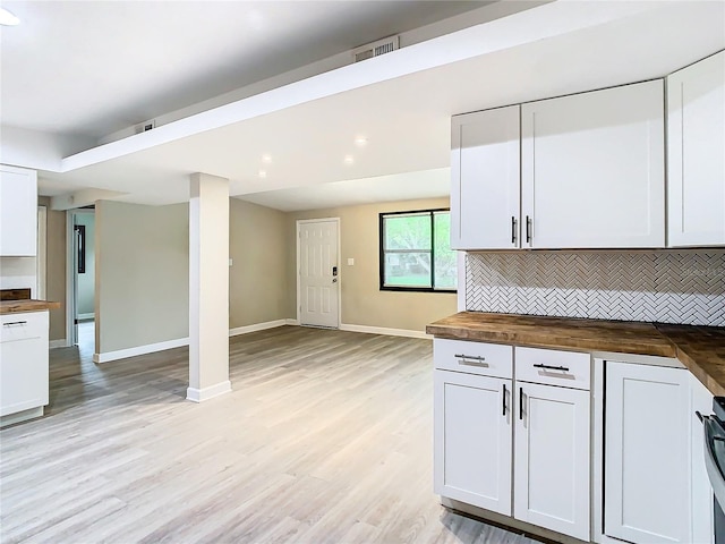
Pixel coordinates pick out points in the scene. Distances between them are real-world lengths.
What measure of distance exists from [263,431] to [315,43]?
2.63 metres

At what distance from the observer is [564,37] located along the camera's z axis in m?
1.44

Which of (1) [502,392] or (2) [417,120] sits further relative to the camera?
(2) [417,120]

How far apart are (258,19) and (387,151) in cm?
128

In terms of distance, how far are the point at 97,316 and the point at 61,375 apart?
0.84 m

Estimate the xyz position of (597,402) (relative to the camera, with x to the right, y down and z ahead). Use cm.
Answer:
(97, 54, 164)

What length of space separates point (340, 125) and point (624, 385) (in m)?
1.93

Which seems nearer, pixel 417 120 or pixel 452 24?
pixel 452 24

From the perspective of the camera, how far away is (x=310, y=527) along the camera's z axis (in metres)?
1.92

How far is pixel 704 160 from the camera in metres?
1.61

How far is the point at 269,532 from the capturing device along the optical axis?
6.20ft

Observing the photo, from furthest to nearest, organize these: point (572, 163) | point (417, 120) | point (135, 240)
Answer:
1. point (135, 240)
2. point (417, 120)
3. point (572, 163)

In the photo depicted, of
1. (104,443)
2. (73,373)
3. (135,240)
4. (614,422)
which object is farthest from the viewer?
(135,240)

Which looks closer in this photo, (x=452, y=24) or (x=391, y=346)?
(x=452, y=24)

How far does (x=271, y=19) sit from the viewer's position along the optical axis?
6.17 ft

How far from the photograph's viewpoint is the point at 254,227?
292 inches

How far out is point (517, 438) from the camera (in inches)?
70.4

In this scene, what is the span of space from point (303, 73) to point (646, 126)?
1.80 metres

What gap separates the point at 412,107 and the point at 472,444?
1.71m

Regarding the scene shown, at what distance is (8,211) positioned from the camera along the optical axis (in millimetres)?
3385

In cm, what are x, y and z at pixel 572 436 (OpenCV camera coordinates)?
(89, 70, 168)

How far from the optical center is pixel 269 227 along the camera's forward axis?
25.4 feet

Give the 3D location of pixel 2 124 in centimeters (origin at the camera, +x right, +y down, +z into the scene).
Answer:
(-298, -122, 330)
